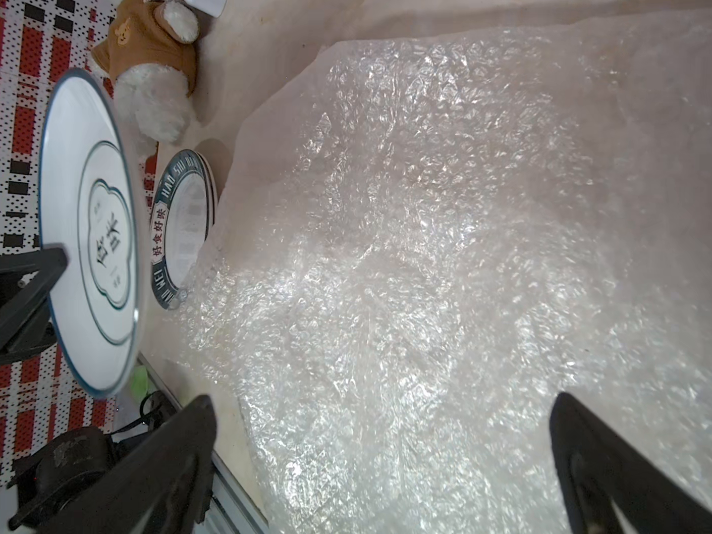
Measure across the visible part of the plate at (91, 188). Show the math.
Physical size ~ 17.2 cm
Opposite edges: (92, 76), (92, 394)
Size in pixels = 394 - 76 = 318 px
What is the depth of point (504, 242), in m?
0.195
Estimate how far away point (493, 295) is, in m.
0.197
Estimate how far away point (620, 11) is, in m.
0.170
